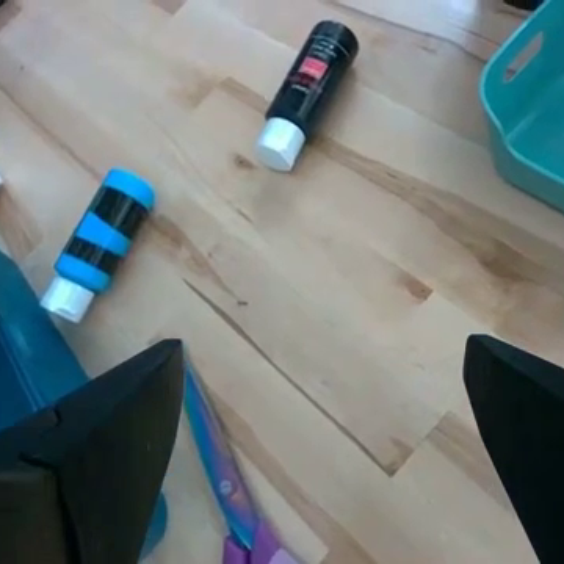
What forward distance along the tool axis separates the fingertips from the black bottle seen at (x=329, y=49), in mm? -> 256 millimeters.
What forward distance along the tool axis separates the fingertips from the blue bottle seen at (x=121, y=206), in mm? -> 223 millimeters.
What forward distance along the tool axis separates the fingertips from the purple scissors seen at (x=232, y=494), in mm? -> 102 millimeters.
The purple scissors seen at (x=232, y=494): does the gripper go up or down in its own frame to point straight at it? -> Down.
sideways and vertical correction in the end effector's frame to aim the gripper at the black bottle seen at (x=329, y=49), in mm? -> Right 16 millimeters; up 78 millimeters.
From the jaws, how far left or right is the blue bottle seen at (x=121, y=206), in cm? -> Left 11.6 centimeters.
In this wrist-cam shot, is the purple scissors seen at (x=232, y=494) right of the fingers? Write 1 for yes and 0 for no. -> 0
